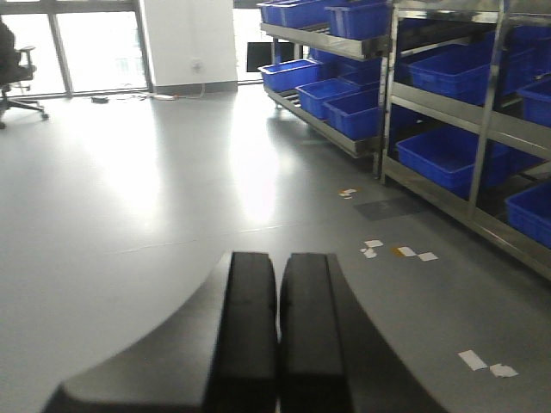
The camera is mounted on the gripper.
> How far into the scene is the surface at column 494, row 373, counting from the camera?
1.220 m
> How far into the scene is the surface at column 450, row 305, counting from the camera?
1.480 m
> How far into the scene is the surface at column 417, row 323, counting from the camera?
1.401 m
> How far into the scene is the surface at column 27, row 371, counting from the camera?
1.227 m
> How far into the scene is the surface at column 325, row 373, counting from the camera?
0.072 m
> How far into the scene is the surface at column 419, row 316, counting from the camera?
1.431 m
